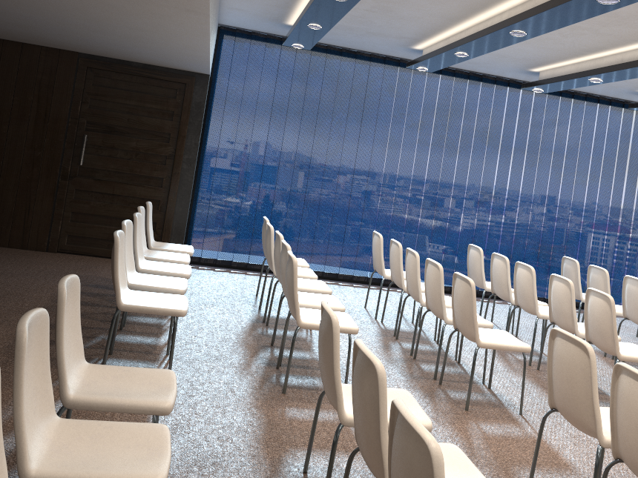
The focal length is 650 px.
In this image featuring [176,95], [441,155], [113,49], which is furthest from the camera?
[441,155]

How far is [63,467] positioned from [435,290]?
11.9 feet

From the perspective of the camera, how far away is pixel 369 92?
8.66 metres

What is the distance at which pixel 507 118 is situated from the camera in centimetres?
902

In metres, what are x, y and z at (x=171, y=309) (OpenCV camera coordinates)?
(-0.95, 0.45, 4.35)

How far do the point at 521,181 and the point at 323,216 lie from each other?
292 centimetres

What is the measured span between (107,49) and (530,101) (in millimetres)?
5749

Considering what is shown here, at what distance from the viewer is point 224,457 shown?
3.50 meters

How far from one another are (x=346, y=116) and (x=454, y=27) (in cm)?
249

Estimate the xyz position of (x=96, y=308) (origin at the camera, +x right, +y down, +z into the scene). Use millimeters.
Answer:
(-1944, 595, 5902)

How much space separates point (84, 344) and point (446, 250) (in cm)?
549

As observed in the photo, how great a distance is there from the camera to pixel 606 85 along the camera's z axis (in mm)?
8385

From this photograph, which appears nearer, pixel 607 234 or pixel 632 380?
pixel 632 380

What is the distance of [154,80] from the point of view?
8.00 metres

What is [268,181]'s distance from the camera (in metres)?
8.61

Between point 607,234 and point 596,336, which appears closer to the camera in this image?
point 596,336

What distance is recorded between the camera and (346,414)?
2.97 m

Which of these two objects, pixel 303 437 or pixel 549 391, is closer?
pixel 549 391

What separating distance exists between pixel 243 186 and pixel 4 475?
6775 mm

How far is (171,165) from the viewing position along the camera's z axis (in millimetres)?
8180

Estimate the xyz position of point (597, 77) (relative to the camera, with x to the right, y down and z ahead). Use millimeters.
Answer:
(3019, -1738, 6792)

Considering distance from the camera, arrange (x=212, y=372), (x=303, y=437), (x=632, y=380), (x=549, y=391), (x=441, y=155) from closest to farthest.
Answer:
(x=632, y=380), (x=549, y=391), (x=303, y=437), (x=212, y=372), (x=441, y=155)

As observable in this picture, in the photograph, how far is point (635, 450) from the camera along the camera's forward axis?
276 cm
